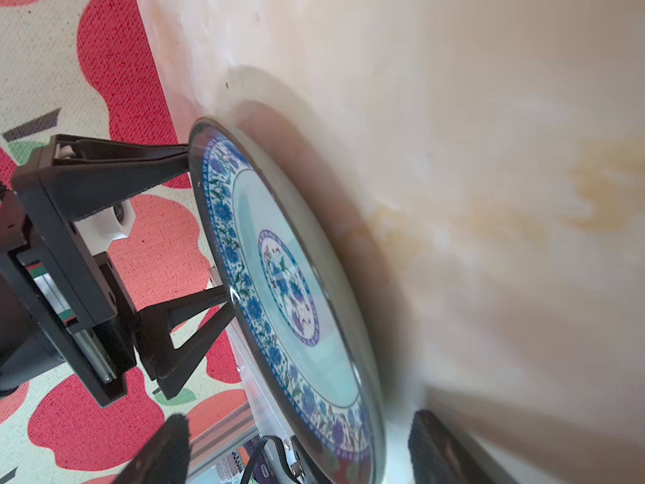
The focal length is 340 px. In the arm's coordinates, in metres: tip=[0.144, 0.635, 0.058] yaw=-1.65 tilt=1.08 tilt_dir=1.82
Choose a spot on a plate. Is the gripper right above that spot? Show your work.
Plate: at (281, 270)
Spot straight below the gripper: (390, 369)
Gap right in the image ≈ -0.060 m
Gap up in the image ≈ -0.012 m (measured in the arm's xy plane; from this camera angle, the point appears above the landing spot)
Image right, in the arm's axes = (cos(yaw), sin(yaw)) = (cos(-1.65), sin(-1.65)) = (-0.079, -0.997)
Image up, in the arm's axes = (-sin(yaw), cos(yaw)) = (0.997, -0.079)
Move = gap right · image right + gap up · image up = -0.060 · (-0.079, -0.997) + (-0.012) · (0.997, -0.079) = (-0.007, 0.061) m
Target = tip + move = (0.144, 0.635) + (-0.007, 0.061) = (0.137, 0.696) m
Distance to move = √((-0.007)² + 0.061²) = 0.061 m
Lined up (within 0.02 m)? 0.061 ≥ 0.02, so no
